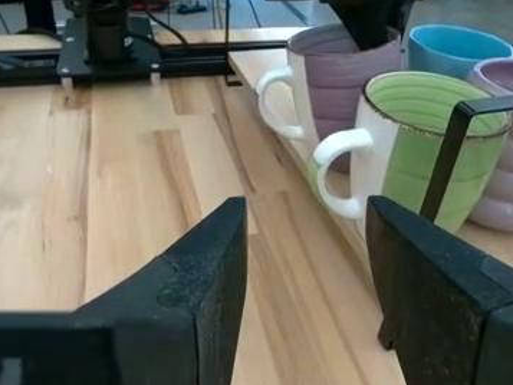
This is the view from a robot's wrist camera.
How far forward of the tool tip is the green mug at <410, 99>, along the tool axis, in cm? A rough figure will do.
19
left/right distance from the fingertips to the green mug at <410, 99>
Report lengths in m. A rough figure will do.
right: 0.08
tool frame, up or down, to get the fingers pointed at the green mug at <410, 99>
down
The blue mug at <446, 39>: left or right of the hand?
right
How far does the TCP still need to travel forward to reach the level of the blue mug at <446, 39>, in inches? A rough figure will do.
13
